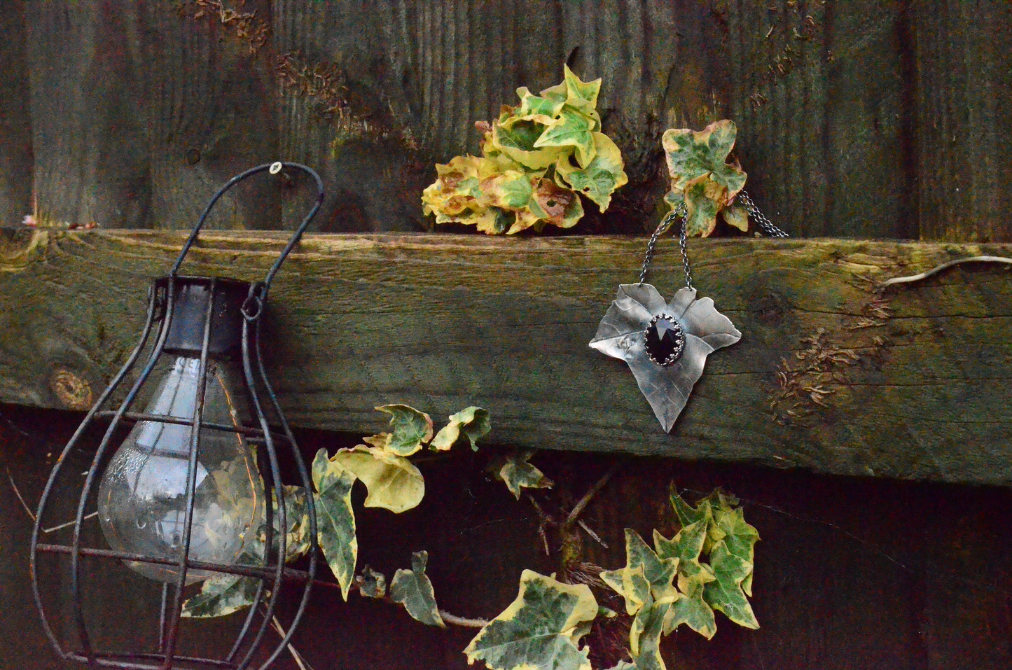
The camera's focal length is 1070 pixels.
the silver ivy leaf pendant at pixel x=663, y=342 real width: 4 centimetres.
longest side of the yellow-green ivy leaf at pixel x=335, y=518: 5 centimetres.
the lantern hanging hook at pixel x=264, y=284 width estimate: 3 centimetres.
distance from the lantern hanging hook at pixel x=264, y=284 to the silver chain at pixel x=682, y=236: 14 centimetres.
